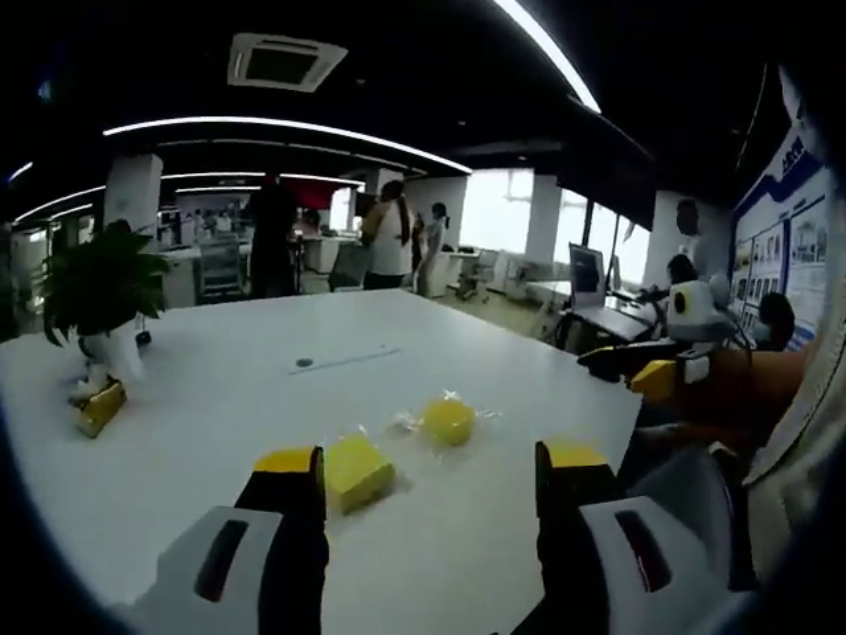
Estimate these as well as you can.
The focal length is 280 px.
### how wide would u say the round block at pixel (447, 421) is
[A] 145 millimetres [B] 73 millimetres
[B]

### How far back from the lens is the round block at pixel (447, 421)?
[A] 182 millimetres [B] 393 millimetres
[B]

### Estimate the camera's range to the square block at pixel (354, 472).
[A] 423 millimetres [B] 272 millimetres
[B]

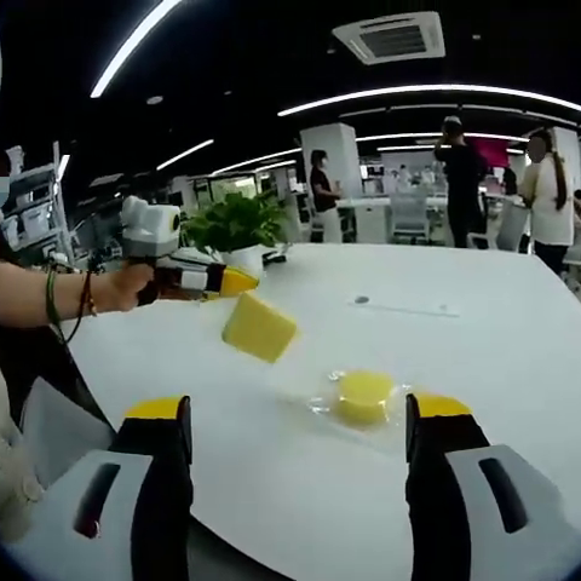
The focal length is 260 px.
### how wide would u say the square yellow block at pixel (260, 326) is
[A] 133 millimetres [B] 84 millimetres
[B]

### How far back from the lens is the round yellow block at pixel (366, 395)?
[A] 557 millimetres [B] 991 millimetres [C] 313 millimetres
[C]

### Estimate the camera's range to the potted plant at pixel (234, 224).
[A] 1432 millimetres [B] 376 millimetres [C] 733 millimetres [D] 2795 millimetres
[C]

